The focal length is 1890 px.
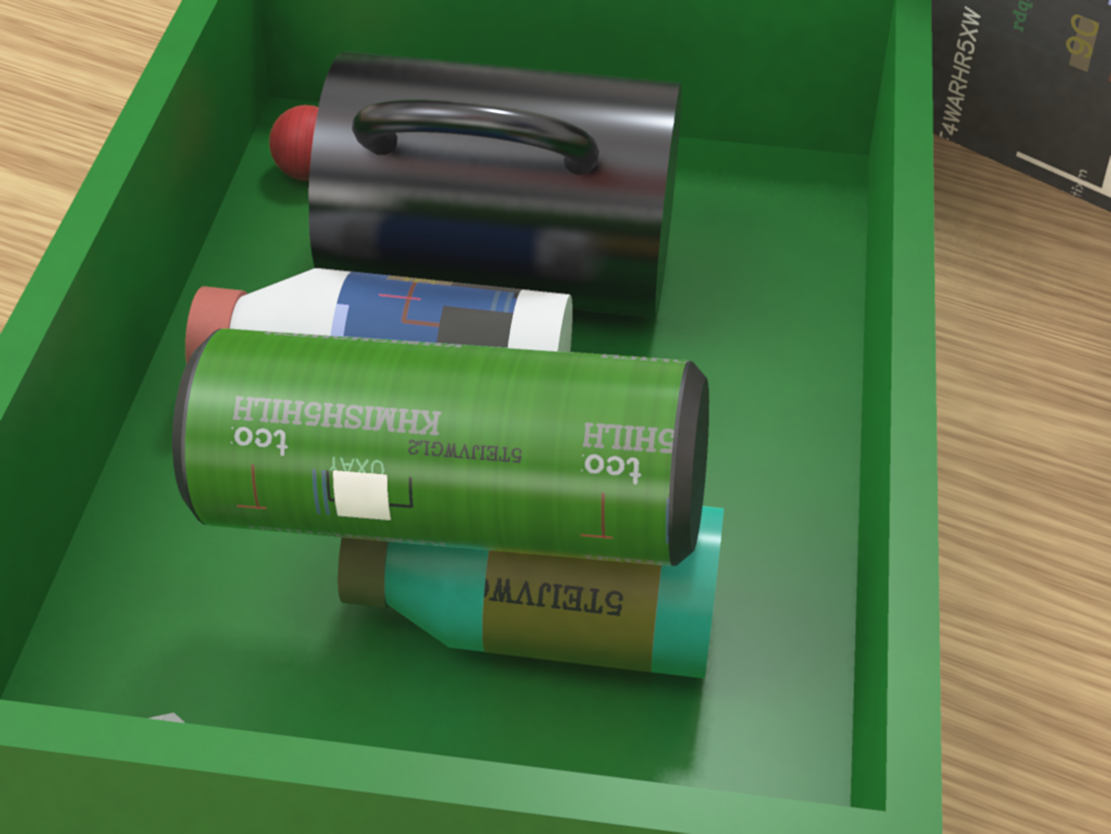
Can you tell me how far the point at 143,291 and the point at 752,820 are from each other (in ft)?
0.967

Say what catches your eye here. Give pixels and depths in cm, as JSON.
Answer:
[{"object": "can", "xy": [444, 445], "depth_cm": 47.0}]

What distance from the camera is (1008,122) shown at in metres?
0.714

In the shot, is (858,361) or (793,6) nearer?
(858,361)

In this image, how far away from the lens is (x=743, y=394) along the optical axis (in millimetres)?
624

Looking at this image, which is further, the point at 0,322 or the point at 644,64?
the point at 644,64

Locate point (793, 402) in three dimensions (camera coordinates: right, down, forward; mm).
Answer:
(78, -5, 621)

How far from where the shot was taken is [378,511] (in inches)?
18.87

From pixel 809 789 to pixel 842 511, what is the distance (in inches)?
4.19

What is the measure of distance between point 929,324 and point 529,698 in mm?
155

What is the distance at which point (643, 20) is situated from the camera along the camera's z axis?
2.290ft

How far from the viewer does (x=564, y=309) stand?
0.577 m

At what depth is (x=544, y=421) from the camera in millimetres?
467

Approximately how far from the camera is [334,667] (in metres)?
0.536

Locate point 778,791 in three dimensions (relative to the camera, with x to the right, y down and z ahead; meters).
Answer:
(0.060, 0.101, 0.508)

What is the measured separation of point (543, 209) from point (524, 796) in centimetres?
23.5

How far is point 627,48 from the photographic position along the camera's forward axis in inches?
27.84

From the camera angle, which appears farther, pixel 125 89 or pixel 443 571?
pixel 125 89
